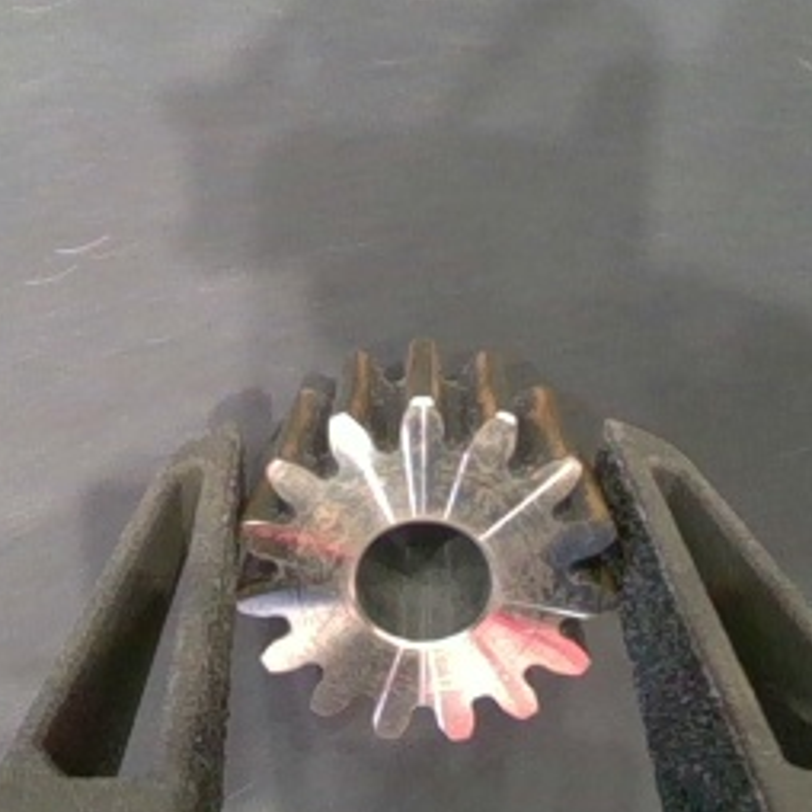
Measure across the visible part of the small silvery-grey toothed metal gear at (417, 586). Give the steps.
Real size ≈ 4.6 cm
Opposite edges: (379, 734), (477, 360)
Size in pixels = √((477 − 379)² + (734 − 360)²) = 387 px
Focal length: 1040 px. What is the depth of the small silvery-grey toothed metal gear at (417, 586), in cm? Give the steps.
Distance = focal length × real size / size in pixels = 1040 × 4.6 / 387 = 12.4 cm
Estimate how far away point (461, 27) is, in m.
0.126
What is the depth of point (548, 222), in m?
0.134
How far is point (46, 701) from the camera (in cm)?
8.2
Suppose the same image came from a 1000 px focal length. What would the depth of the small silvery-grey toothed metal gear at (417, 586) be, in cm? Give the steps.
Distance = focal length × real size / size in pixels = 1000 × 4.6 / 387 = 11.9 cm
